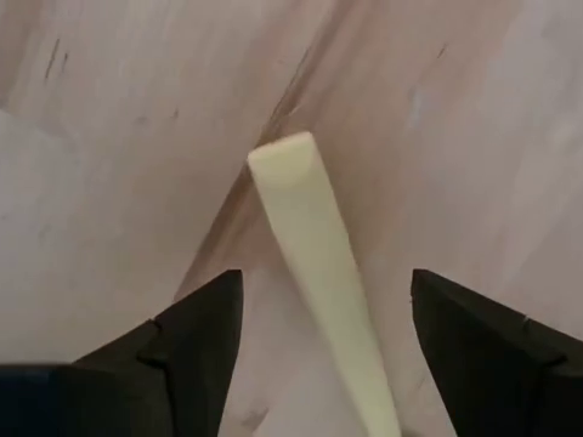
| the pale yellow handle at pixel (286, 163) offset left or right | 12 millimetres left. |
